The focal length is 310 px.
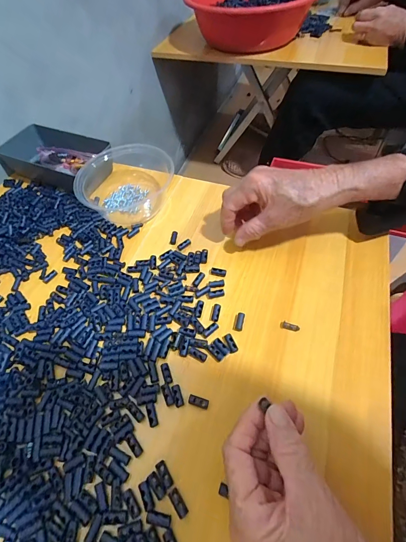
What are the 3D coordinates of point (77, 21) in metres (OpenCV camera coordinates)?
(-0.247, -0.491, 0.517)

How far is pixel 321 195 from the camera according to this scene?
31.5cm

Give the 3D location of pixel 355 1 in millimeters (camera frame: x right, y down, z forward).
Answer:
(430, -761, 777)

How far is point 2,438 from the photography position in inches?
11.59

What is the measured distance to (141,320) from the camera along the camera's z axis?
348 millimetres

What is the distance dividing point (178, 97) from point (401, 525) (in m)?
1.433

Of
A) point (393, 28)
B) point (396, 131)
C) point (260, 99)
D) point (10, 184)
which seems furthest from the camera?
point (260, 99)

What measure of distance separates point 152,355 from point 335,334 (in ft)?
0.618

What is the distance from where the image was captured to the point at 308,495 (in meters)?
0.206

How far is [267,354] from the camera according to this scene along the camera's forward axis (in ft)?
1.077

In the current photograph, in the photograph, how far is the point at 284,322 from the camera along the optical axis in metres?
0.342

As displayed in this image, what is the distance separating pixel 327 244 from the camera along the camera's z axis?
398 mm

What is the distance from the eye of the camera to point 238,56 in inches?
27.76

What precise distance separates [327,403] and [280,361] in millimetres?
50

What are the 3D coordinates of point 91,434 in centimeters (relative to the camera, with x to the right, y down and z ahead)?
(-10.2, 14.2, 29.5)

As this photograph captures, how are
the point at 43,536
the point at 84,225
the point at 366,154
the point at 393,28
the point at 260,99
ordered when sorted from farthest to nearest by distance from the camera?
the point at 366,154 > the point at 260,99 > the point at 393,28 > the point at 84,225 > the point at 43,536

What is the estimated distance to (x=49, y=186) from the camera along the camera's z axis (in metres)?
0.470

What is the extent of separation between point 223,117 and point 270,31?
2.739ft

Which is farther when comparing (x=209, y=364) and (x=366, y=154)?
(x=366, y=154)

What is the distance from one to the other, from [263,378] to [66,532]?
0.196 metres

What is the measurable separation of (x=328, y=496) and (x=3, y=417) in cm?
27.9

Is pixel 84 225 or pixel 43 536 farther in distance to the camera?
pixel 84 225

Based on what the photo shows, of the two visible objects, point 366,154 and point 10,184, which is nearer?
point 10,184
